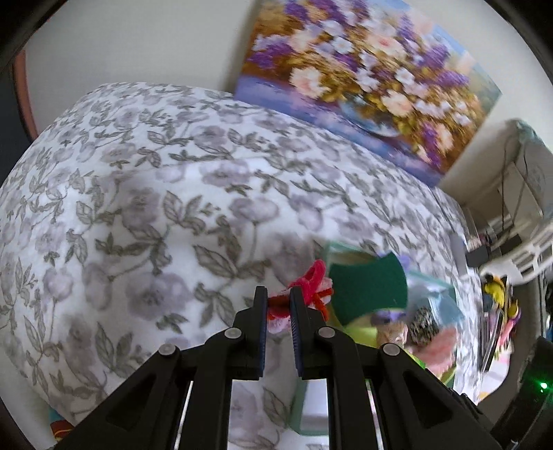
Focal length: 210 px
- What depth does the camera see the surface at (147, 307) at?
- About 193 millimeters
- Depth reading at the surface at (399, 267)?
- About 228 millimeters
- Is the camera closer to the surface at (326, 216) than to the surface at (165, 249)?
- No
